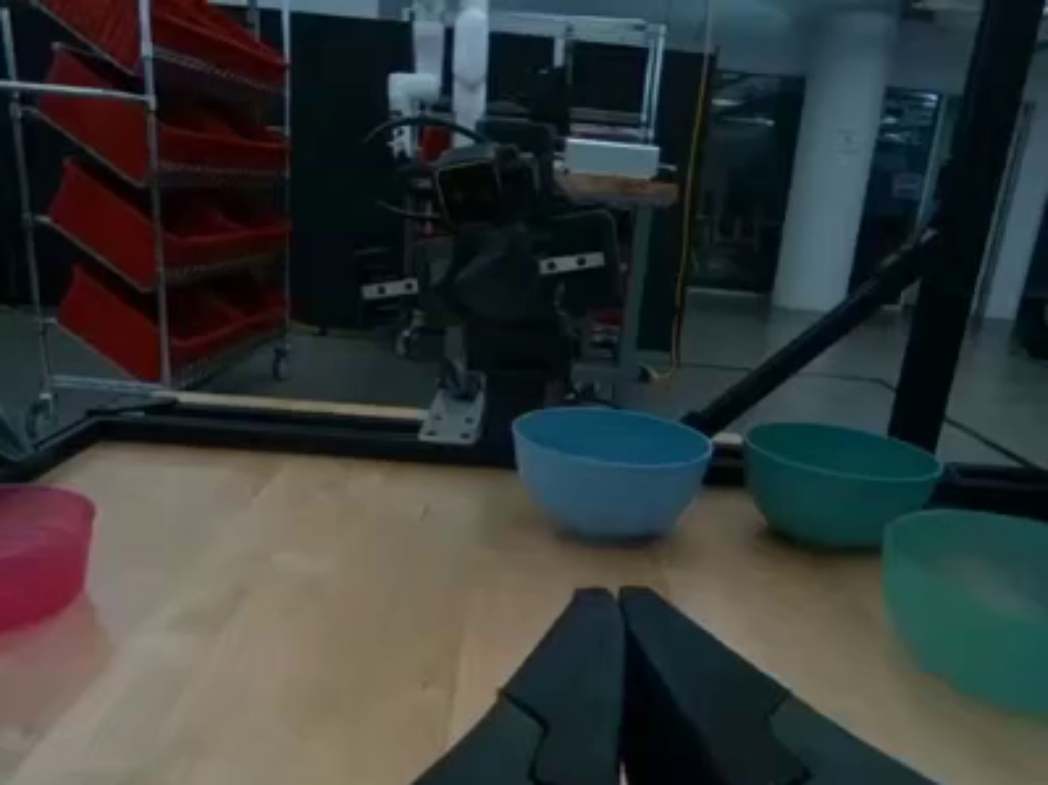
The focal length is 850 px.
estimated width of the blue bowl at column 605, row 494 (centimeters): 13.0
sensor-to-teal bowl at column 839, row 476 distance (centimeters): 60.2
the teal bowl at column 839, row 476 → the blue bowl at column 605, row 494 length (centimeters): 16.7
